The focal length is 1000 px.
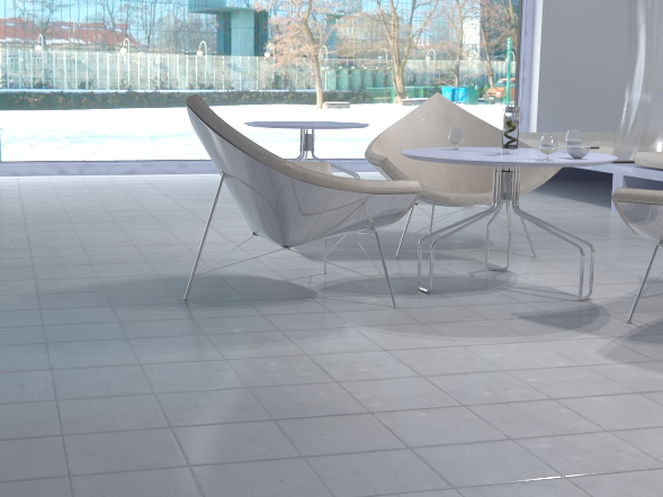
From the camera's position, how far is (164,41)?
32.6 feet

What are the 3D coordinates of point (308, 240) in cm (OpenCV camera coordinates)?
(-8, -3, 360)

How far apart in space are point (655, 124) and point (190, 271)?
3.63 m

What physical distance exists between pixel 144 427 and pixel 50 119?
792 cm

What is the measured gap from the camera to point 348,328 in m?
3.32

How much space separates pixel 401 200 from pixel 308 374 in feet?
3.11

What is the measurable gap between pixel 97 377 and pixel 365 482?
964 mm

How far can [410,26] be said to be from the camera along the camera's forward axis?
422 inches

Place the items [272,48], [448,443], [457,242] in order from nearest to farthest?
[448,443], [457,242], [272,48]

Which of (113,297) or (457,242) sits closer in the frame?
(113,297)

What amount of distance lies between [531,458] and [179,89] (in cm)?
833

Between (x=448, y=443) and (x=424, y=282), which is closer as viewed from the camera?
(x=448, y=443)

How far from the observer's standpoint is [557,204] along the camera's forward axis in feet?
22.7

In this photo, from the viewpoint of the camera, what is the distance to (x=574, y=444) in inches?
91.6

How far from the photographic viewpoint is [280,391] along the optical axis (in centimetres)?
263

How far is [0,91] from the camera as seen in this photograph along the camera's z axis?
949 centimetres

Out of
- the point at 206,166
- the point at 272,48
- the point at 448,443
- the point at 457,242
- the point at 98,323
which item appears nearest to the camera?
the point at 448,443

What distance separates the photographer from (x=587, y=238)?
539 cm

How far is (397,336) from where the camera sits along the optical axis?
10.6 ft

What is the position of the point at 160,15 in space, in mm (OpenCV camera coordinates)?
(-1715, -2344, 9862)

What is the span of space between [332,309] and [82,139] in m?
6.83

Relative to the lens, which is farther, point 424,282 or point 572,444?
point 424,282

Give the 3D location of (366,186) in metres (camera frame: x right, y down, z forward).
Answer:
(0.12, -0.21, 3.41)
